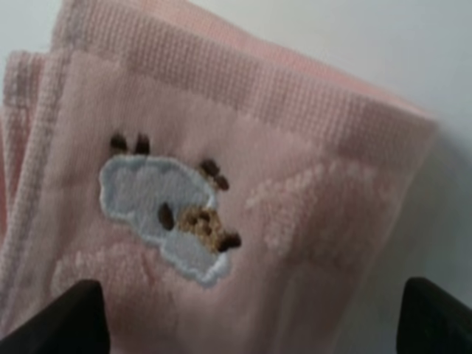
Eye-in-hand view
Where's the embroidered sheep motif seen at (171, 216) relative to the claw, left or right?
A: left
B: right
A
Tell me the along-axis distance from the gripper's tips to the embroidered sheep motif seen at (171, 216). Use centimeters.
1.1 cm
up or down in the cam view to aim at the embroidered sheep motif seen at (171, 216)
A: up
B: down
A
